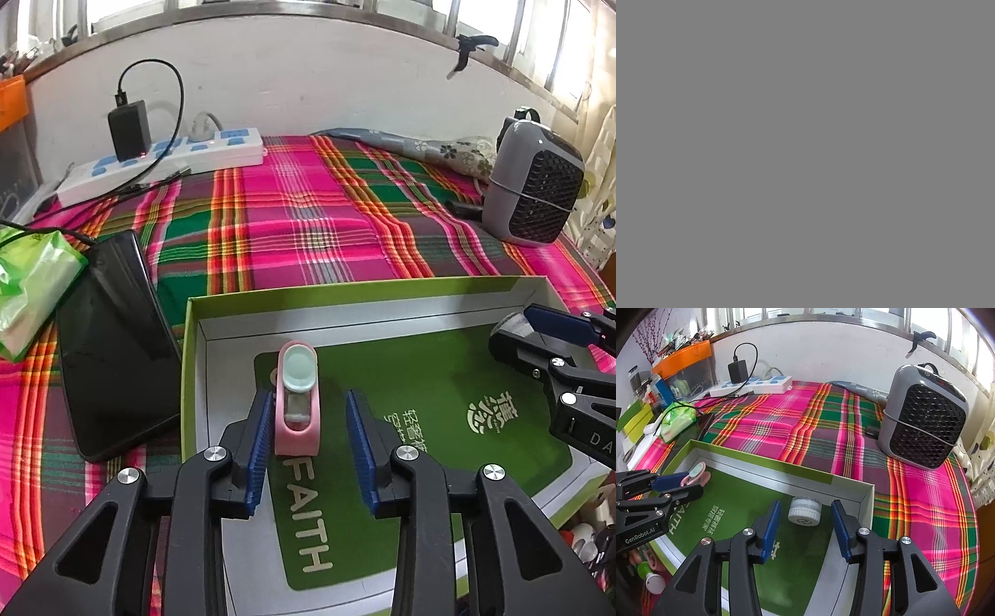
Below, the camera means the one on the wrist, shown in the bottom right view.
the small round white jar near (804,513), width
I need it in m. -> 0.027
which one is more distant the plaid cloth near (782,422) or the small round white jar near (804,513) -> plaid cloth
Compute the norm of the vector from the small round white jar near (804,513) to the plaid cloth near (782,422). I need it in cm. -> 16.5
